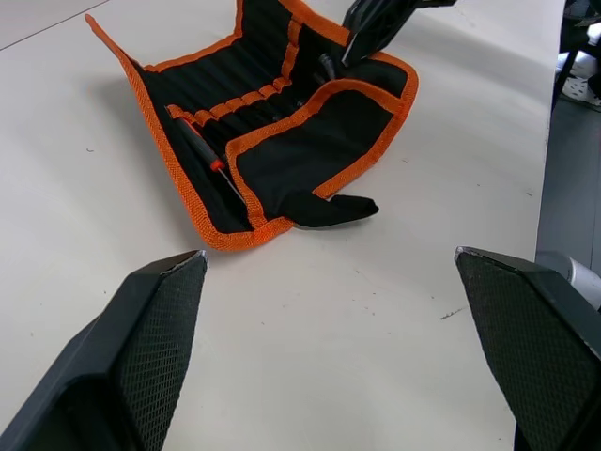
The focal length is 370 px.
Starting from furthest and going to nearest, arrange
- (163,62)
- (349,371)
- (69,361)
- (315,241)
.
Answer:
1. (163,62)
2. (315,241)
3. (349,371)
4. (69,361)

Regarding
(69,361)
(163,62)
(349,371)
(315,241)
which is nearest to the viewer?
(69,361)

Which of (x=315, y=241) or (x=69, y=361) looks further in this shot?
(x=315, y=241)

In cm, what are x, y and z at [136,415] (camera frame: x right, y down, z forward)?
(-2.8, 3.2, 6.1)

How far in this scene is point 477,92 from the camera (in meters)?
0.343

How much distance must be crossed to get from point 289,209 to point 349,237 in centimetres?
4.0

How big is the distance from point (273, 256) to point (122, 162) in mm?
111

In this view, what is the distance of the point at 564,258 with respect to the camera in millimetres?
409

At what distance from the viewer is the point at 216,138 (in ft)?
0.785

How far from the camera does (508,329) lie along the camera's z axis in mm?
78

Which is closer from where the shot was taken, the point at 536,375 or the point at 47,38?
the point at 536,375

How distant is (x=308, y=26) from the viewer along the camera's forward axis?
0.254 meters

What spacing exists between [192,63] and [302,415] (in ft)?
0.822

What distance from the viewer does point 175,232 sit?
0.203 meters

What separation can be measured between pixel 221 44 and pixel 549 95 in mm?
320

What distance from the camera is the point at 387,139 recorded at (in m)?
0.253

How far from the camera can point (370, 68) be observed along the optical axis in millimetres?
251

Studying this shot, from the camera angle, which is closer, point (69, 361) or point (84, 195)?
point (69, 361)

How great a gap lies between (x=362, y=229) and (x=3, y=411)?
0.626ft

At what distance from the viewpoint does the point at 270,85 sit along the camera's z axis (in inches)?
10.93

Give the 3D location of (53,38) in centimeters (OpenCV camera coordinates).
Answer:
(-19.3, -14.3, 28.2)

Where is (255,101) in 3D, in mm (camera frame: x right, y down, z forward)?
(-33, -88, 266)

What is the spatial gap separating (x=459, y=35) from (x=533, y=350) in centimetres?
42.6
